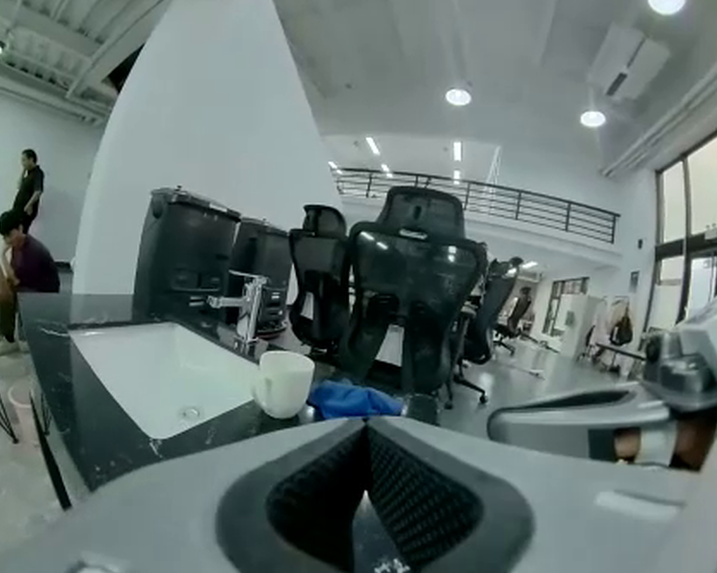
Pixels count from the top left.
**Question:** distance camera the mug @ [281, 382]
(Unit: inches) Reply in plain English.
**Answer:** The camera is separated from the mug @ [281, 382] by 12.9 in.

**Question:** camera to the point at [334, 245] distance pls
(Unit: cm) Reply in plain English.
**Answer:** Relative to the camera, the point at [334, 245] sits at a depth of 141.1 cm.

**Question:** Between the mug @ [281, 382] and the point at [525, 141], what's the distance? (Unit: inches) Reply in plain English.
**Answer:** The mug @ [281, 382] and the point at [525, 141] are 283.5 in apart.

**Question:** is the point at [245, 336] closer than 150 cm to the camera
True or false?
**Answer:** True

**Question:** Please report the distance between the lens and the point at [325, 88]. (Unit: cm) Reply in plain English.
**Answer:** From where the picture was taken, the point at [325, 88] is about 527.1 cm away.

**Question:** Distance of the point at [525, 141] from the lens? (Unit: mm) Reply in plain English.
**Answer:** Seen from the camera, the point at [525, 141] lies at a depth of 5082 mm.

